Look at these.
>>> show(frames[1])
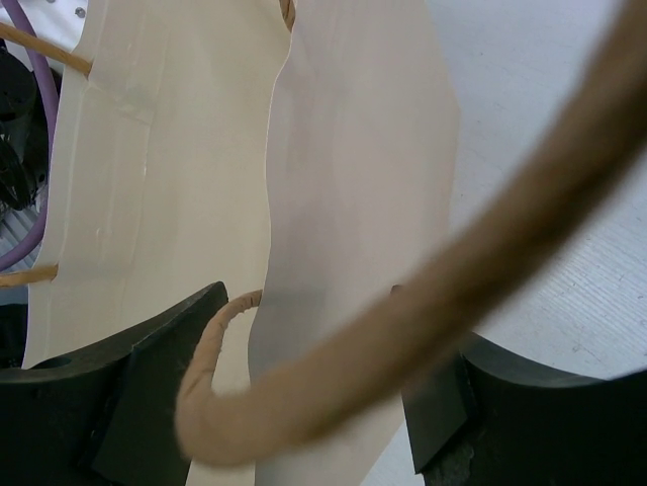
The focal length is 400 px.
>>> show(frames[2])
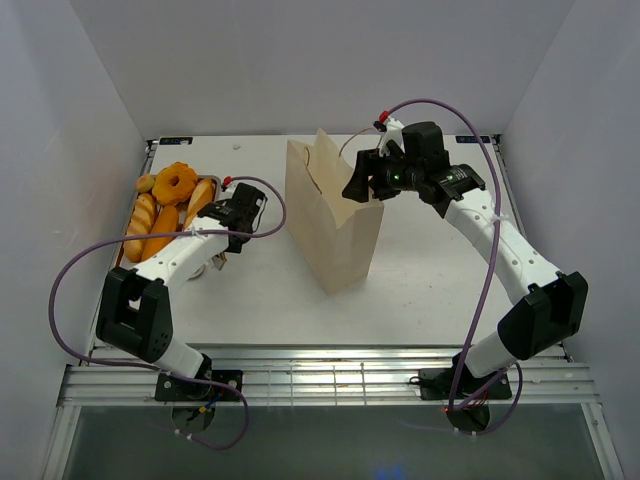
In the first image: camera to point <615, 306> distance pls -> 317 mm
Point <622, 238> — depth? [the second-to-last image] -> 318 mm
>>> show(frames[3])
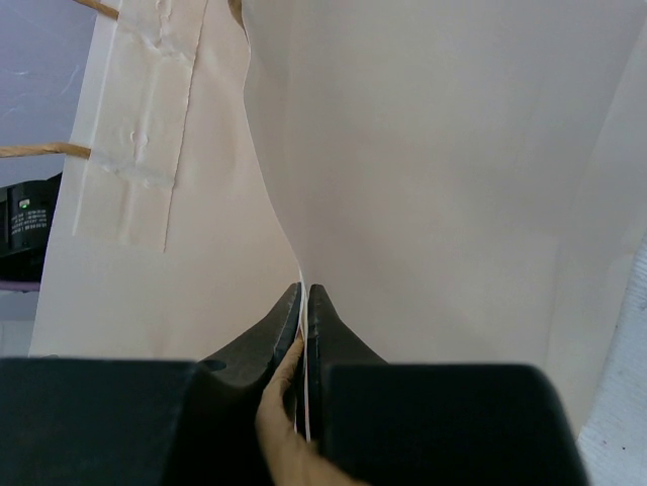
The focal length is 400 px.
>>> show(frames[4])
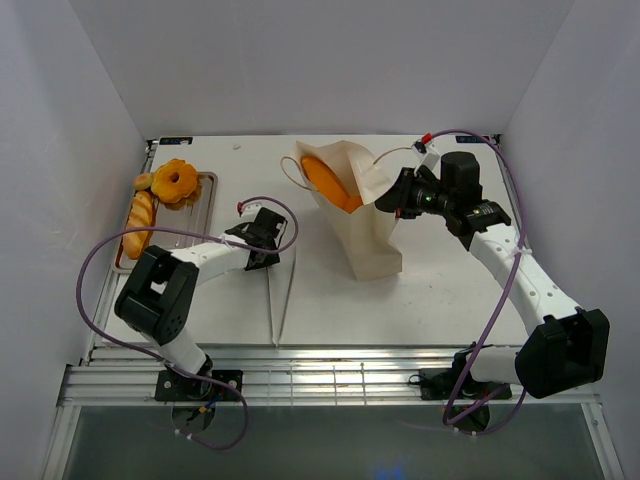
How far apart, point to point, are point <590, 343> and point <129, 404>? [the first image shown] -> 359 mm
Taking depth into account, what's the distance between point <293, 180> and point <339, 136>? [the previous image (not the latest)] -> 44 mm
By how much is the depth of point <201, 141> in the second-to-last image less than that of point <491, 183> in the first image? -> 130 mm
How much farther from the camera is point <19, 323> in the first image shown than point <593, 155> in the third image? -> 176 mm
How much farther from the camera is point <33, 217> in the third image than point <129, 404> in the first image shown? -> 225 mm
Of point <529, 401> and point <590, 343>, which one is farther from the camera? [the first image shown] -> point <590, 343>
